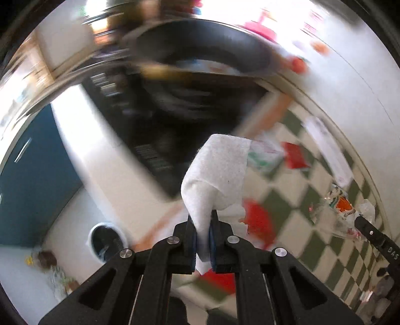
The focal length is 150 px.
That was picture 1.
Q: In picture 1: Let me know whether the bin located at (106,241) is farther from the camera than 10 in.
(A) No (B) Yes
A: B
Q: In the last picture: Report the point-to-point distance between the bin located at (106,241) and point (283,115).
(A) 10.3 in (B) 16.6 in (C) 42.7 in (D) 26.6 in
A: C
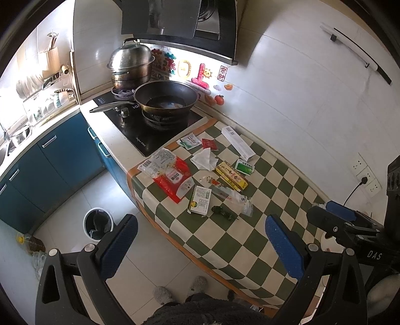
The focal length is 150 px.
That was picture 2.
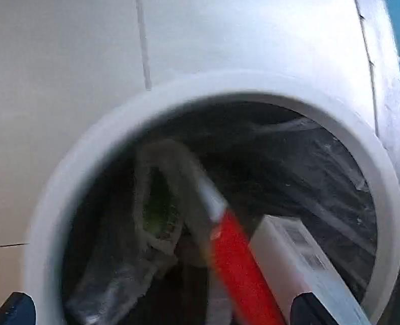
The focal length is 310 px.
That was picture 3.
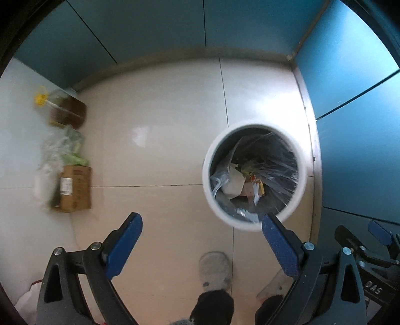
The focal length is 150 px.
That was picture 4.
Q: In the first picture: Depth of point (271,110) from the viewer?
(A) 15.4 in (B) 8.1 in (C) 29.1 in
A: A
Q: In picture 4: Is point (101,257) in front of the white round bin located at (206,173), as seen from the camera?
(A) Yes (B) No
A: A
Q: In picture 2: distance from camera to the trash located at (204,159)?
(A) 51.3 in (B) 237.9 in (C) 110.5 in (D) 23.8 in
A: D
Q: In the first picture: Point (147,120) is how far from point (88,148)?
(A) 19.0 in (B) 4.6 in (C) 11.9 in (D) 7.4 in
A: D
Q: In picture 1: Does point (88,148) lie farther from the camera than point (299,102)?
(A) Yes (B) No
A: B
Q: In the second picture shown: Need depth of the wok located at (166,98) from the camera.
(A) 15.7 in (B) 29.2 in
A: B
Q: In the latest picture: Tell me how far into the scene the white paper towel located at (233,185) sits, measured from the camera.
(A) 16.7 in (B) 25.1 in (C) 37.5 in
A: A
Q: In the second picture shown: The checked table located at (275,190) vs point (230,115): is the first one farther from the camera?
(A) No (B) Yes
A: A
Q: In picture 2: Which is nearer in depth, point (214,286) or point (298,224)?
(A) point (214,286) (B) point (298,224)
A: B
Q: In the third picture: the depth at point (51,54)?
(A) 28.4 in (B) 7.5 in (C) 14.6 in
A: C
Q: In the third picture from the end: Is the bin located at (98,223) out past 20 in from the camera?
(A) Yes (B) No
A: A
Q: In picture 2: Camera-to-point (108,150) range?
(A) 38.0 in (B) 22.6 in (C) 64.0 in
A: B
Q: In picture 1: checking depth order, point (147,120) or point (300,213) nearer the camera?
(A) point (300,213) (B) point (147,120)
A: A
